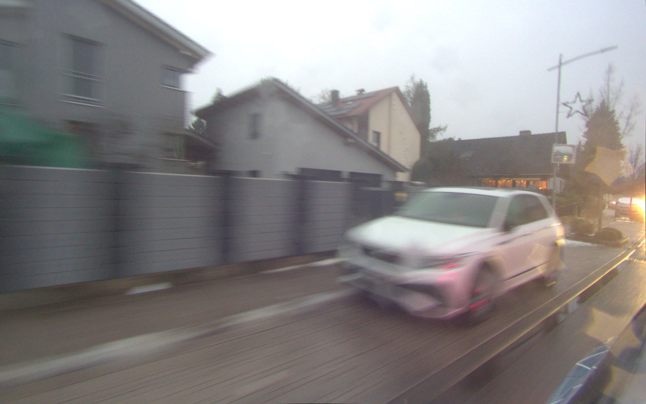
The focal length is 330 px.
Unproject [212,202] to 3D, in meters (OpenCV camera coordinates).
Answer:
(-1.65, 0.06, 5.19)

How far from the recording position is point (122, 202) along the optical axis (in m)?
4.37

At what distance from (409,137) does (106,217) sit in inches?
1115

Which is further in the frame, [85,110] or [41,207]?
[85,110]

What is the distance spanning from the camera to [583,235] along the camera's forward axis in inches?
463

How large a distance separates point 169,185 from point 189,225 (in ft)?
2.05

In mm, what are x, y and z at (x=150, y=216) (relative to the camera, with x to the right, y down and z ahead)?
(-2326, 249, 4621)

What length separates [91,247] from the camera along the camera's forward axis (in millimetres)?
4175

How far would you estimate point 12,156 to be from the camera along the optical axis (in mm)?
4295

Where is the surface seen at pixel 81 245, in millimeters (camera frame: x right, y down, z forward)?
(-2913, 564, 4108)

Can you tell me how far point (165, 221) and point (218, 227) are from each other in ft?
2.58

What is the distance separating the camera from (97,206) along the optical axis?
166 inches

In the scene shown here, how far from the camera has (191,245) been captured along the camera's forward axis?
497 cm

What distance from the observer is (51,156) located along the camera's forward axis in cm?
540

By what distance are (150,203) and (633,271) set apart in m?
9.51

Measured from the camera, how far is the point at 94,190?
4.18 metres

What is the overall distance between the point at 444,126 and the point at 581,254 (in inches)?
1309

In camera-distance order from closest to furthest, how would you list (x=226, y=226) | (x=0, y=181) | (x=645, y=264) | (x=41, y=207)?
(x=0, y=181) → (x=41, y=207) → (x=226, y=226) → (x=645, y=264)

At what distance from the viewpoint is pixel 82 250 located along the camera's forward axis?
4.10 meters

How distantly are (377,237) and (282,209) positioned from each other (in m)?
2.24

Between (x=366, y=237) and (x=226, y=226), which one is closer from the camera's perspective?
(x=366, y=237)

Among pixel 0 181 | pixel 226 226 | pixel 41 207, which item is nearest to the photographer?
pixel 0 181

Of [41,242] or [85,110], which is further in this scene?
[85,110]
